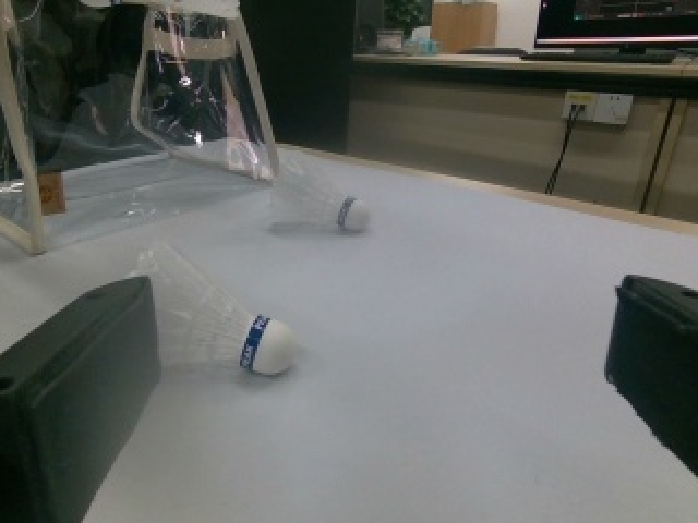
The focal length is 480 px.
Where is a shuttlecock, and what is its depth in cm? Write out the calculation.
Pixel: (210, 332)
Edge pixels: (177, 365), (226, 293)
Size in the image = sqrt((226 - 177)**2 + (365 - 293)**2) = 87 px
Actual size ~ 4.1 cm
Depth = focal length * actual size / size in the image = 480 * 4.1 / 87 = 22.6 cm
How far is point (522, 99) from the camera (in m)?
1.459
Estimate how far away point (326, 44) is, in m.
1.174
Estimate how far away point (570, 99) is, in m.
1.362
